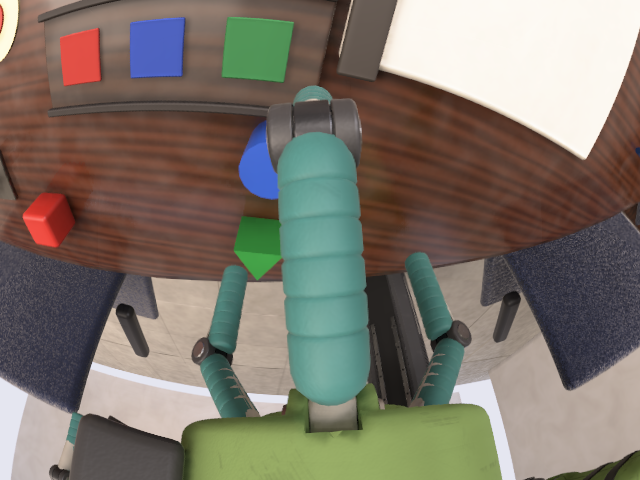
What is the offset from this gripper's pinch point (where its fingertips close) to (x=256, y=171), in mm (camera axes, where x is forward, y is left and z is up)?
(63, 47, 42)

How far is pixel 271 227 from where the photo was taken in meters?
0.282

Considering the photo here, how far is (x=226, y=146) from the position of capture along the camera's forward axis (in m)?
0.231

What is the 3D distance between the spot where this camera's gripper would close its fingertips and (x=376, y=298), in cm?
67.0

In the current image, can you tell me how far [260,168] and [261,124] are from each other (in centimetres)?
4.8

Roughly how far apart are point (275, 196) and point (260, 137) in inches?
1.83

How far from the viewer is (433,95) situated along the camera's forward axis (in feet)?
0.671

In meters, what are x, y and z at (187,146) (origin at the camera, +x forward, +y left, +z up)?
(0.227, 0.120, 0.085)

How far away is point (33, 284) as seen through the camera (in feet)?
1.288

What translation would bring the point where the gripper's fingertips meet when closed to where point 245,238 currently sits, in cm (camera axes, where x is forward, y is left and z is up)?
(13.1, 7.3, -0.6)

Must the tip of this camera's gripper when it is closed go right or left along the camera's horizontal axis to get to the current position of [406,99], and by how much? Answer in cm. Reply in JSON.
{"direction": "right", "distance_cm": 7.1}

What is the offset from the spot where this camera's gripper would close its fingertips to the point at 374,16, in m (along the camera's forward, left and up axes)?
(0.015, -0.036, 0.145)

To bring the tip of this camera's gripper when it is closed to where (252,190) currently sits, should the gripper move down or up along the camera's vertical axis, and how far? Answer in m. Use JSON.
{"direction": "up", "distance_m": 0.030}

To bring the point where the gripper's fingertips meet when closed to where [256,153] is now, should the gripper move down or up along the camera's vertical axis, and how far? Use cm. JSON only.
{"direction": "up", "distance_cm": 5.3}

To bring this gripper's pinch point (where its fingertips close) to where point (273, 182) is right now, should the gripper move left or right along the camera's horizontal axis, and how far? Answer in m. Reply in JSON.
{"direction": "left", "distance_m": 0.036}

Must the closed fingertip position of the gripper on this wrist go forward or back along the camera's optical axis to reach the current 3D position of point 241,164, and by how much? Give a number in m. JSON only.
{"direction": "forward", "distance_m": 0.058}

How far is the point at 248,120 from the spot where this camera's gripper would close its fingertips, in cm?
13.9

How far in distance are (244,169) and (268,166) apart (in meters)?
0.018

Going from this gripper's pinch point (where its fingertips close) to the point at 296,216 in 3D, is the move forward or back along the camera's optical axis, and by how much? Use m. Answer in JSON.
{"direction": "back", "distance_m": 0.090}

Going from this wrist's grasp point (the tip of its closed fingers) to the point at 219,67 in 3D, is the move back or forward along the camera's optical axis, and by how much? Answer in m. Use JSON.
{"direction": "forward", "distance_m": 0.042}
